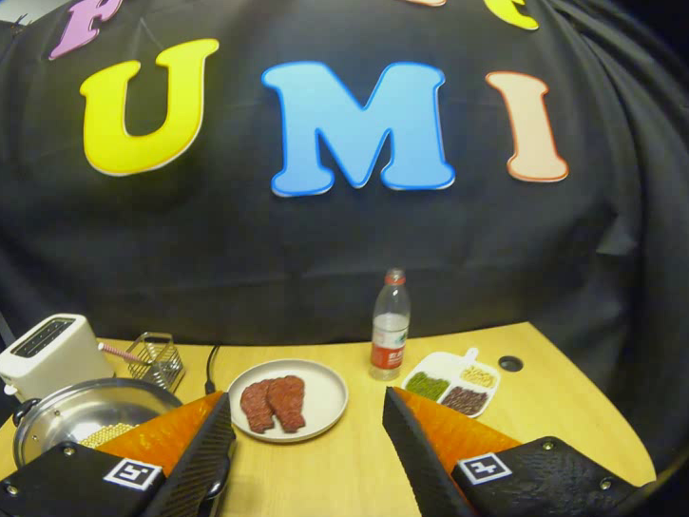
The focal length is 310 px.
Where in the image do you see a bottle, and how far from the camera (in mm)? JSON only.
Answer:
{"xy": [391, 323], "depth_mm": 480}

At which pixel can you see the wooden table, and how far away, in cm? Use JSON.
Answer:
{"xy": [318, 492], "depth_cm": 27.7}

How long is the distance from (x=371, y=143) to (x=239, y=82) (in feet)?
0.905

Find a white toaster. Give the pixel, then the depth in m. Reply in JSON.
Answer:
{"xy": [52, 354], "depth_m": 0.270}

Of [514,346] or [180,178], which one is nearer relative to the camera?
[180,178]

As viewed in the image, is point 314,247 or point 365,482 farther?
point 314,247

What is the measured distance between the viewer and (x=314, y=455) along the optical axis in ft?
1.126

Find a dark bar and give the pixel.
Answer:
(209,502)

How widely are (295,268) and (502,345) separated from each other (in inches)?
18.95

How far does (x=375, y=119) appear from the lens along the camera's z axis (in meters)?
0.495

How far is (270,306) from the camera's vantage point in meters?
0.587

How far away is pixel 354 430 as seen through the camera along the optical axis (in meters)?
0.393

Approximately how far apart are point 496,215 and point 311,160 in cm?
38.5

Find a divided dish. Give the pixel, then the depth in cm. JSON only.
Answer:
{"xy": [456, 378], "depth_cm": 47.6}

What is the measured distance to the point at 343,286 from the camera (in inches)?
23.17

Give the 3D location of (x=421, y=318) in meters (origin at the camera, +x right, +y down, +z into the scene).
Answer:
(0.168, 0.144, 0.625)

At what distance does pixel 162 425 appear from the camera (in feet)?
0.290

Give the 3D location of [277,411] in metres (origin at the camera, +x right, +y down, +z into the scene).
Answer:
(-0.095, 0.266, 0.404)

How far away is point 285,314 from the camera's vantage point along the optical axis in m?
0.596

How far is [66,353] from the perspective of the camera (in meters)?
0.303

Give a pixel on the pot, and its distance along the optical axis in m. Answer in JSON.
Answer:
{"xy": [71, 409], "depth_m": 0.243}

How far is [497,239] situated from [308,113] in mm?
462

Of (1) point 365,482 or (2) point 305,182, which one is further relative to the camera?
(2) point 305,182
